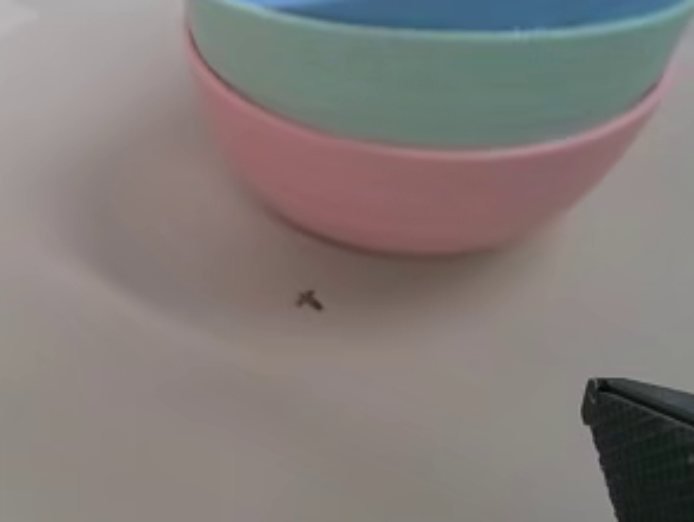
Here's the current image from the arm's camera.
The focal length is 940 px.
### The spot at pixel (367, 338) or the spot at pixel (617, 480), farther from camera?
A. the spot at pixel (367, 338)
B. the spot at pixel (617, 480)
A.

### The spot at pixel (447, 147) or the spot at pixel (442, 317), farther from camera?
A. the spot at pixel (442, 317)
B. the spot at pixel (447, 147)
A.

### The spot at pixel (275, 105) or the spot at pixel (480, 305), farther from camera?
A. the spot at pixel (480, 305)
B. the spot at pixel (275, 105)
A.

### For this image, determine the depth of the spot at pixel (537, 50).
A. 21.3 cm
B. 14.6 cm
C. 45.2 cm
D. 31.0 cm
A.

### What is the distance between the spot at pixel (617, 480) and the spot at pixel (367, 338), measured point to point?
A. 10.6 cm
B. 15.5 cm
B.

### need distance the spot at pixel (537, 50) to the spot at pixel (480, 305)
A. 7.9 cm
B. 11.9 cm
A.

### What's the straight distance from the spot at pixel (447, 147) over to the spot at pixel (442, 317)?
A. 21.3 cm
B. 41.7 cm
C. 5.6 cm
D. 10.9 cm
C.

